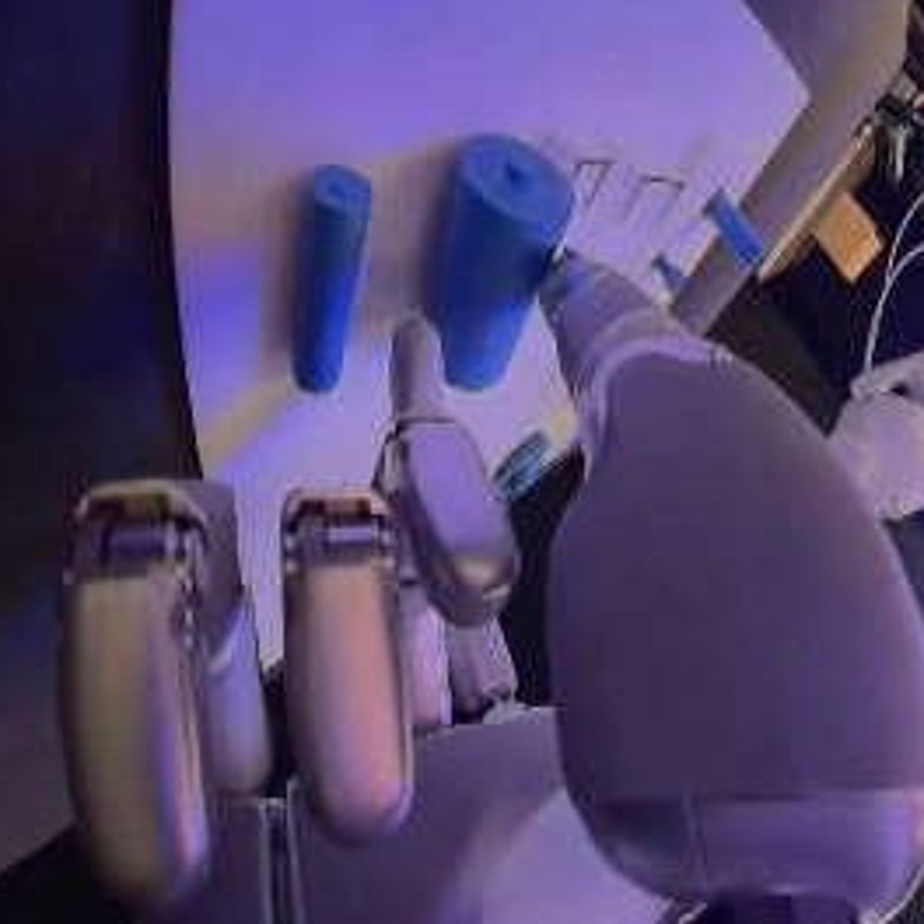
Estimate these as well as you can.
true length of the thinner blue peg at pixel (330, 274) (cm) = 5
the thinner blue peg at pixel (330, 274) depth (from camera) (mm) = 95
